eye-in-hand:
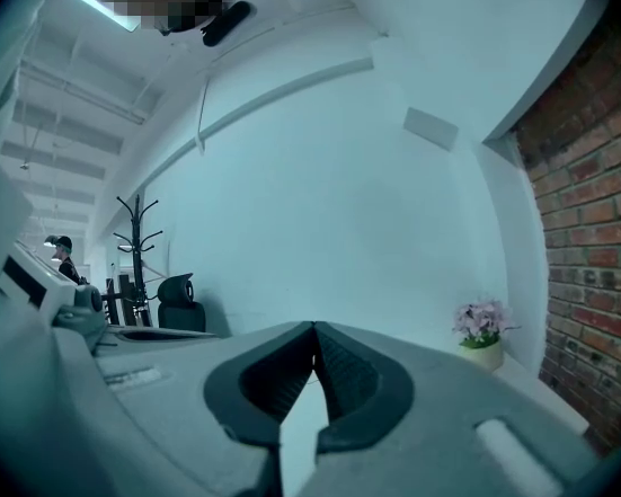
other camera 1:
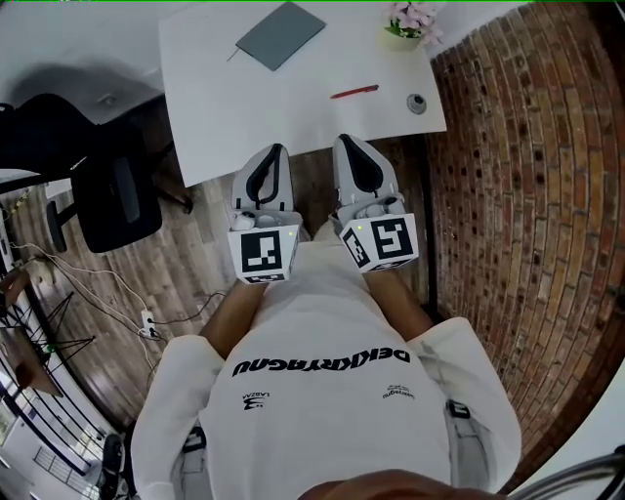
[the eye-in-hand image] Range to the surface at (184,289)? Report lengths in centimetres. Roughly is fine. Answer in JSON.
{"answer_cm": 76}
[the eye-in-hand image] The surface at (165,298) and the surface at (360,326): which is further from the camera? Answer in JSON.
{"answer": "surface at (165,298)"}
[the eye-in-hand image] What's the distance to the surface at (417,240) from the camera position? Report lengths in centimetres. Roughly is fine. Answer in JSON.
{"answer_cm": 63}
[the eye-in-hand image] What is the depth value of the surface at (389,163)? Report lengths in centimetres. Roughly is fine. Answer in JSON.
{"answer_cm": 67}
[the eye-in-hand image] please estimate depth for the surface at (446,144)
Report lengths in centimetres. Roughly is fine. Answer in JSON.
{"answer_cm": 55}
